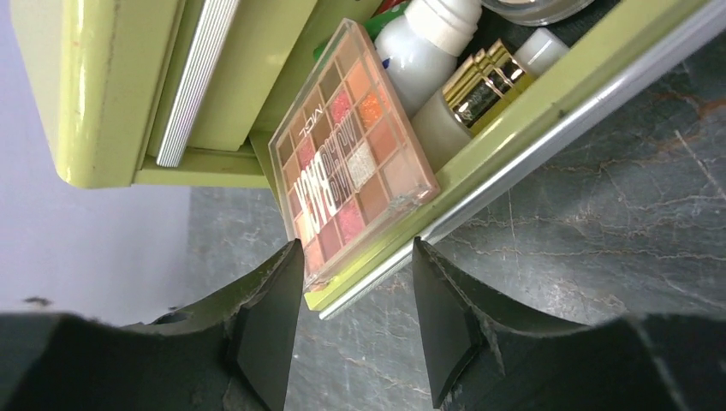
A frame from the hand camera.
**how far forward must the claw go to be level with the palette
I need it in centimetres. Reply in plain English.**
About 4.2 cm, forward only.

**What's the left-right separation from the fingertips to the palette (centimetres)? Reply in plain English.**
That's 0.2 cm to the left.

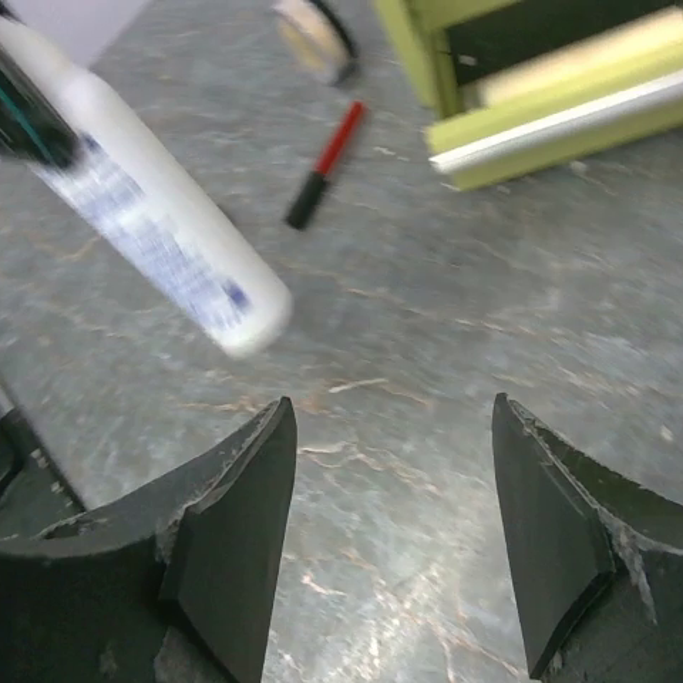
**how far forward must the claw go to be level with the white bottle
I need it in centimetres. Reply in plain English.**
About 11.7 cm, forward only.

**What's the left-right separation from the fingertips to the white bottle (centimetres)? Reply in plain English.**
That's 10.4 cm to the left.

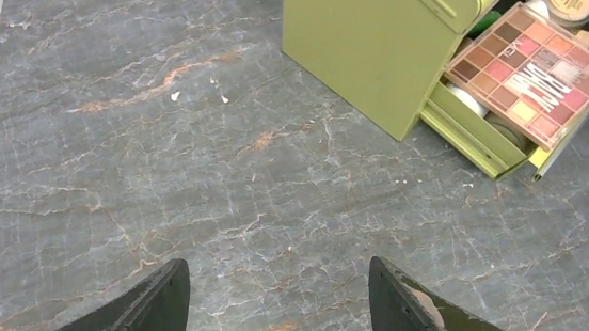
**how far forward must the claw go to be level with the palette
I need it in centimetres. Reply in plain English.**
About 24.5 cm, forward only.

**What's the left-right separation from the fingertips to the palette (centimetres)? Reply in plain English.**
That's 20.8 cm to the right.

